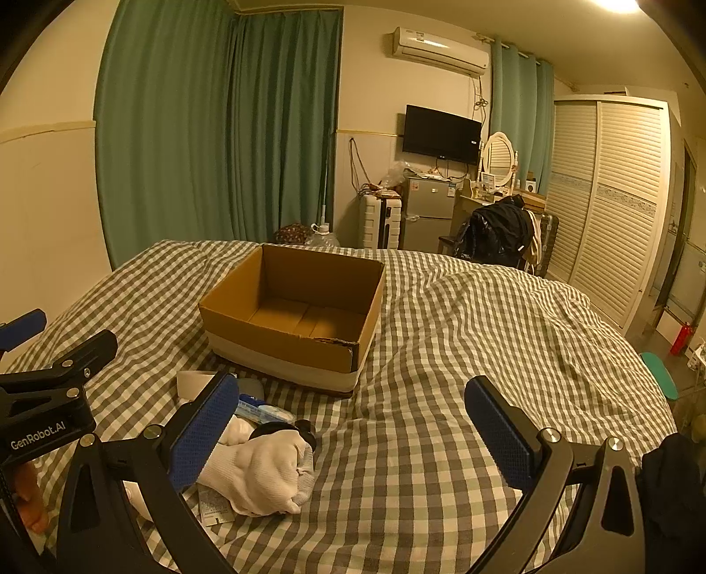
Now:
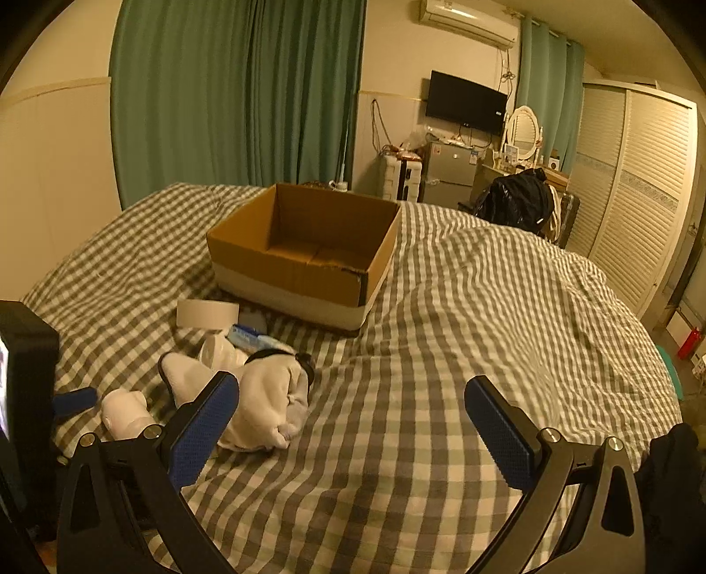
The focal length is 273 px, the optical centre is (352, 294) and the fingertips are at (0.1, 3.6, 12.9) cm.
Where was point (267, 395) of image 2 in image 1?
[277, 470]
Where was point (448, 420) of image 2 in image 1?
[441, 480]
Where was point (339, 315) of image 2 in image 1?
[333, 380]
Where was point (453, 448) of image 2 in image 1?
[446, 505]
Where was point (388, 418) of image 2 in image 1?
[388, 483]
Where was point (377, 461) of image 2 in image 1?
[382, 521]
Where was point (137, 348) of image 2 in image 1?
[143, 420]
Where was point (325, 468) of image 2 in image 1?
[337, 528]
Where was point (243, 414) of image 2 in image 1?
[257, 488]
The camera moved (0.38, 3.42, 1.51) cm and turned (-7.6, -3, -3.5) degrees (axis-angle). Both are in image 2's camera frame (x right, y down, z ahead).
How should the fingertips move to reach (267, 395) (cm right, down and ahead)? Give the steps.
Same point in image 1: (277, 470)
Lens distortion: too large to triangulate
Depth by eye: about 15.4 cm
Right of the camera: about -5.3 cm
Down from the camera: about 6.2 cm
Offset = (right, down, depth) - fingertips = (-5.3, 6.2, 15.4) - (0.1, 3.6, 12.9) = (-5.4, 2.6, 2.5) cm
Would the fingertips close on that exact spot? no
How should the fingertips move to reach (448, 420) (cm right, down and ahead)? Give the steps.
Same point in image 1: (441, 480)
Lens distortion: too large to triangulate
Depth by eye: about 13.9 cm
Right of the camera: about 5.6 cm
Down from the camera: about 7.3 cm
Offset = (right, down, depth) - fingertips = (5.6, 7.3, 13.9) - (0.1, 3.6, 12.9) = (5.5, 3.7, 1.0) cm
Would the fingertips close on that exact spot? no
